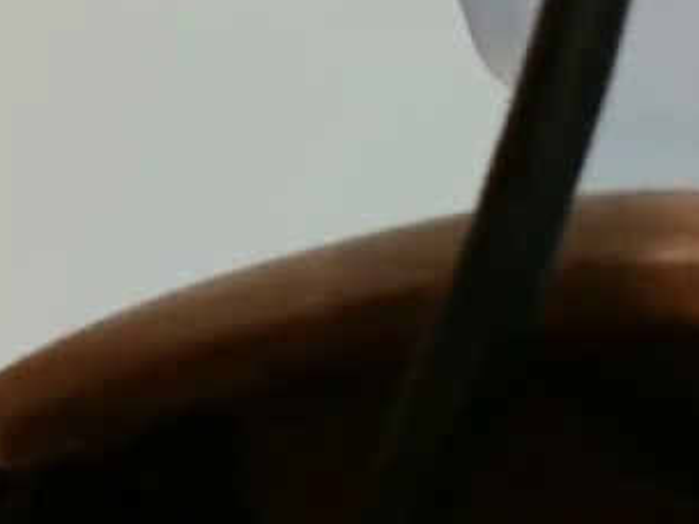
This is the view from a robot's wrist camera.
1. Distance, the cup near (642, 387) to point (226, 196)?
347 millimetres
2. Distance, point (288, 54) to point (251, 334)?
369 millimetres
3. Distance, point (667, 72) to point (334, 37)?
139 millimetres
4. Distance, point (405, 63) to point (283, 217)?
91 millimetres
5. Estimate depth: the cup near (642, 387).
115 millimetres
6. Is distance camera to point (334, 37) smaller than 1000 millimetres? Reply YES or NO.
YES
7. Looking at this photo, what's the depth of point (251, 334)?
114 millimetres
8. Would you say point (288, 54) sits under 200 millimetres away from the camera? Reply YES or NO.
NO
